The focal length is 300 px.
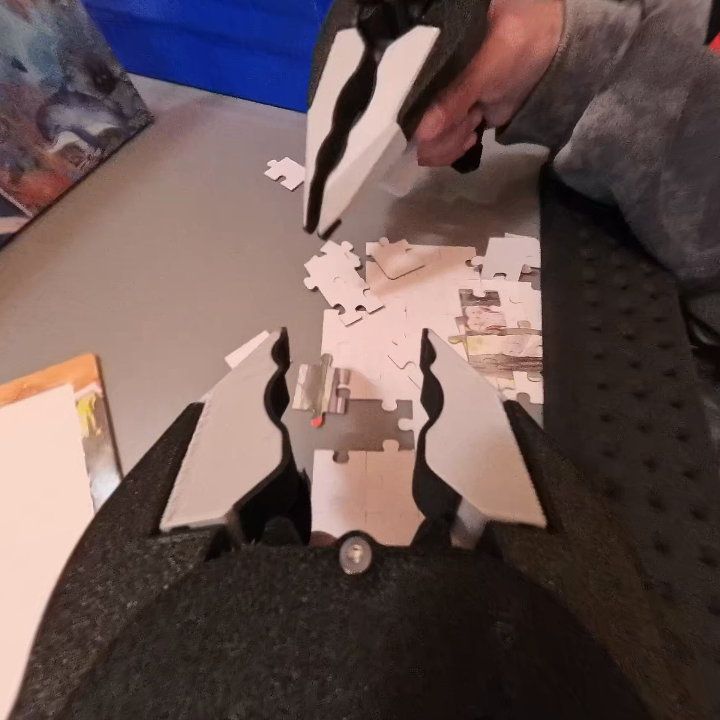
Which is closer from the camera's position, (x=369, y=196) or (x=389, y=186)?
(x=389, y=186)

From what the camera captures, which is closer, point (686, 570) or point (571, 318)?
point (686, 570)

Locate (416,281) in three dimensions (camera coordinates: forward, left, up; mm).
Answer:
(243, -45, 63)

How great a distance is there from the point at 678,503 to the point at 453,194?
27.8 cm

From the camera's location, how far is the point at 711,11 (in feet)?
1.51

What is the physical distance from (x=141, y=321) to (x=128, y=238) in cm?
8.1

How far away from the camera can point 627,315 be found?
219 millimetres

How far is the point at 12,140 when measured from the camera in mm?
222

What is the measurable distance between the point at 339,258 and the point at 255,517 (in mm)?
215

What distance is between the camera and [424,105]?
0.14 m

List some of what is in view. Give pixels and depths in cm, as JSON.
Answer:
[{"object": "black mat", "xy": [623, 389], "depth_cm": 19.5}, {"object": "blue bin", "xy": [210, 42], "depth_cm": 28.3}, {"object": "picture box", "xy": [58, 105], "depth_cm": 23.9}, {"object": "grey table", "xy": [163, 249], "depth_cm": 24.1}, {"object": "puzzle", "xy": [428, 296], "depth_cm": 23.8}]

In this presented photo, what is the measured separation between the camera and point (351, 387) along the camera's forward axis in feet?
0.67

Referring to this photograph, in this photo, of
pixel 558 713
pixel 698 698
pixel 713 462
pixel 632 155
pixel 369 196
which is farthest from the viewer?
pixel 369 196

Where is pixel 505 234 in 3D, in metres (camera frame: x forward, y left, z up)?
(0.269, -0.130, 0.112)

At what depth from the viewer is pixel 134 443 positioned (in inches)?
7.23

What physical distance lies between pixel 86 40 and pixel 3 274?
0.20 metres

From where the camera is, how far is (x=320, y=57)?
6.58 inches

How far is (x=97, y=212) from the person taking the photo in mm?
252
